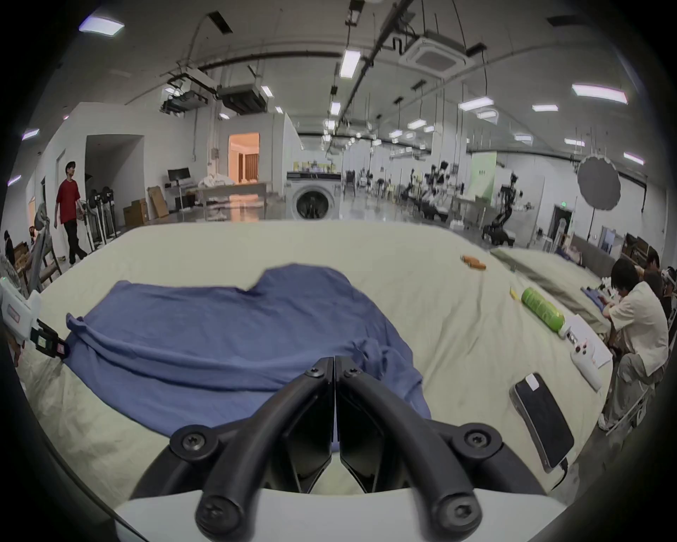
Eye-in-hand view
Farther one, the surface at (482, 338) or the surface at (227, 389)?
the surface at (482, 338)
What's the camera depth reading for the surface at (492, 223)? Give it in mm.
roughly 3178 millimetres
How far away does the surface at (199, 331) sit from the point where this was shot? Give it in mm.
roughly 273 millimetres
